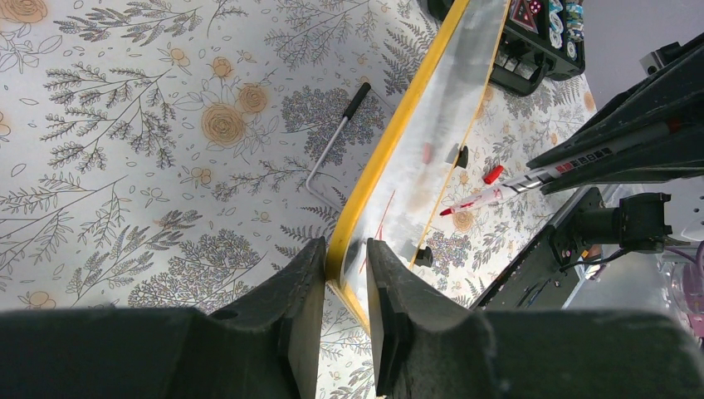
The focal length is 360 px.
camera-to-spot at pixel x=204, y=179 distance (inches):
12.5
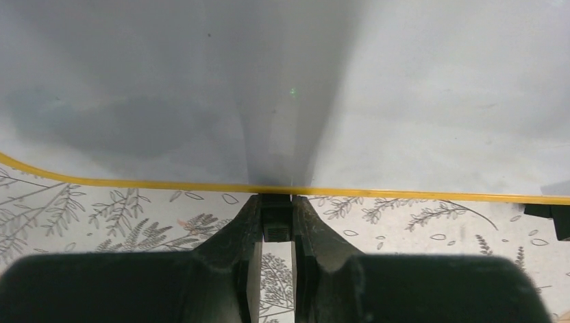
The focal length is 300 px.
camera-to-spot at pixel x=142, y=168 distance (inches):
6.2
